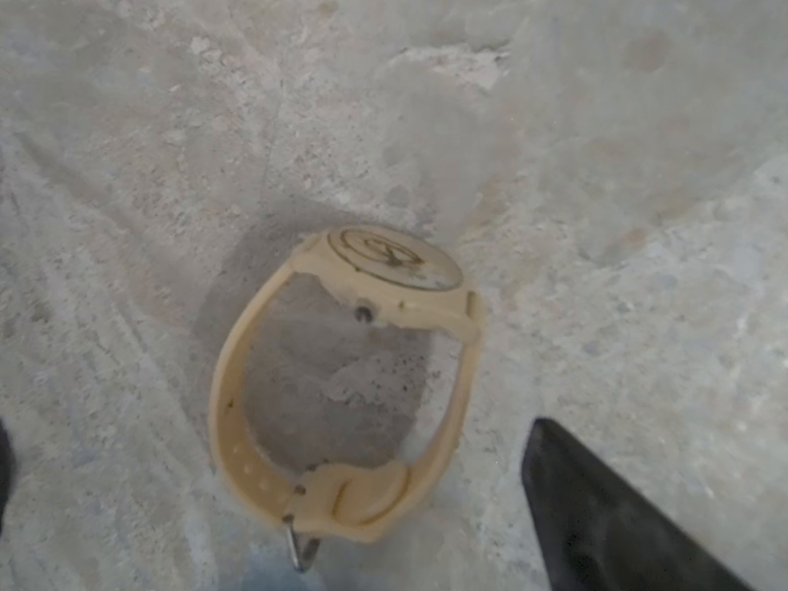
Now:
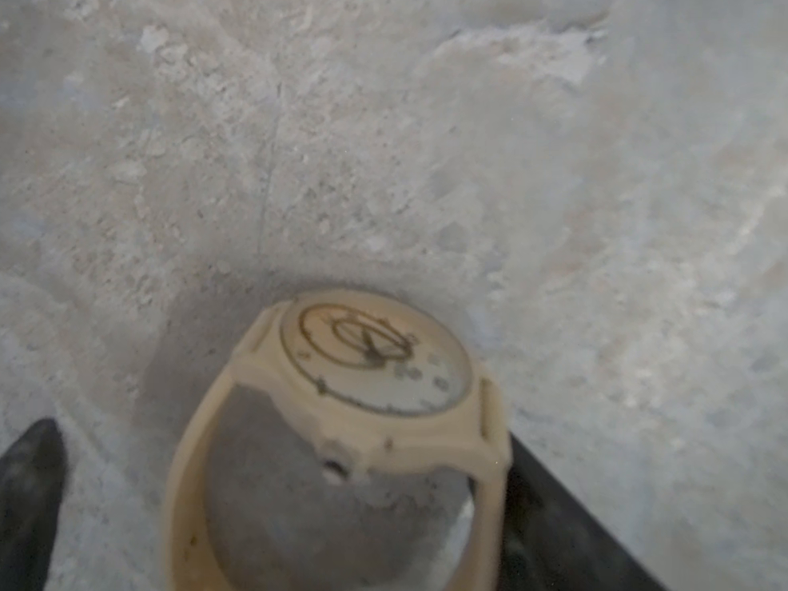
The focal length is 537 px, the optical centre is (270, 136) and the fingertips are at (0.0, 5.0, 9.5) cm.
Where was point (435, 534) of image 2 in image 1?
[380, 425]
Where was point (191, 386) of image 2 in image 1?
[207, 297]
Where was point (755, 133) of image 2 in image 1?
[616, 130]
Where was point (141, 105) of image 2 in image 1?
[187, 90]
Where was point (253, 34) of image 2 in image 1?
[266, 45]
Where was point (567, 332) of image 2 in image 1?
[478, 272]
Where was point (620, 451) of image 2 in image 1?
[517, 368]
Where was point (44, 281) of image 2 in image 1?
[112, 213]
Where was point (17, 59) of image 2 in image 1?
[108, 55]
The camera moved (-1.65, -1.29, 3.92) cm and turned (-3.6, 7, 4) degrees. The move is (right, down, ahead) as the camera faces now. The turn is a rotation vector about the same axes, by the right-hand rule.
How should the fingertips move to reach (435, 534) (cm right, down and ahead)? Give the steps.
Same point in image 1: (380, 425)
Lens distortion: small
Corrected for the turn = (380, 425) rotated by (3.6, -7, -4) degrees = (328, 372)
Parallax in y = 372 - 534 = -162 px
Pixels from centre = 372 - 136 = 236 px
Depth = (focal length * move down - pixels from centre * move ahead) / parallax = (537 * (-1.29) - 236 * 3.92) / (-162) = (-692.73 - 925.12) / (-162) = -1617.85 / (-162) = 10.0 cm
Right of the camera: about 3.1 cm
Down from the camera: about 6.9 cm
Offset = (right, down, depth) - fingertips = (3.1, 6.9, 10.0) - (0.0, 5.0, 9.5) = (3.1, 1.9, 0.5) cm
Between the fingers? no
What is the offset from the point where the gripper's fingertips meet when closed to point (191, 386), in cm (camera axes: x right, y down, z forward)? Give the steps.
Same point in image 1: (207, 297)
Lens distortion: small
Corrected for the turn = (207, 297) rotated by (3.6, -7, -4) degrees = (151, 270)
Parallax in y = 270 - 386 = -116 px
Pixels from centre = 270 - 136 = 134 px
Depth = (focal length * move down - pixels from centre * move ahead) / parallax = (537 * (-1.29) - 134 * 3.92) / (-116) = (-692.73 - 525.28) / (-116) = -1218.01 / (-116) = 10.5 cm
Right of the camera: about -1.5 cm
Down from the camera: about 4.6 cm
Offset = (right, down, depth) - fingertips = (-1.5, 4.6, 10.5) - (0.0, 5.0, 9.5) = (-1.5, -0.4, 1.0) cm
Between the fingers? maybe
